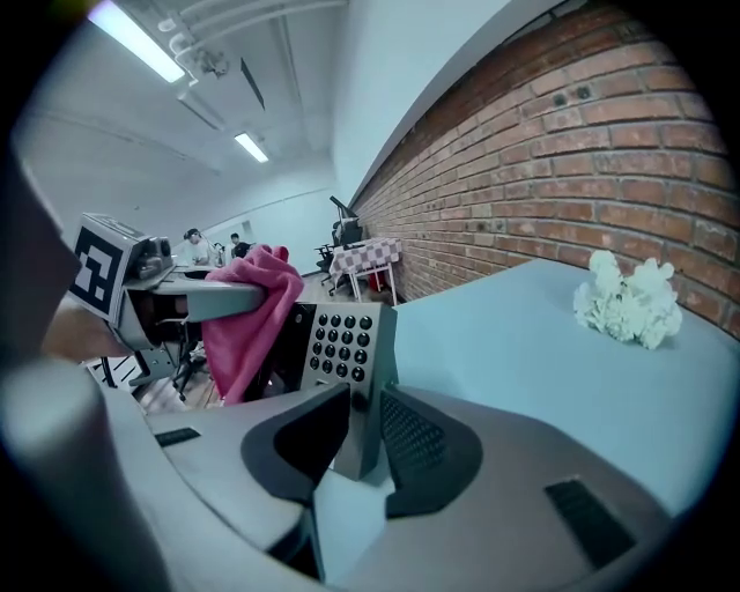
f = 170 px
Let me know whether point 467,257 is farther from the camera than 300 mm.
=> yes
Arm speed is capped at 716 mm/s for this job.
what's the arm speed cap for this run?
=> The arm speed cap is 716 mm/s.
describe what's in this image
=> A fisheye view of a gripper holding a grey keypad-like device over a pale blue table, with a second gripper holding a pink cloth, white flowers by a brick wall, and people in the background.
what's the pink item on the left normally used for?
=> It looks like a cloth, which is normally used for wiping or drying things.
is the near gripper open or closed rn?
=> Mostly closed, around an object
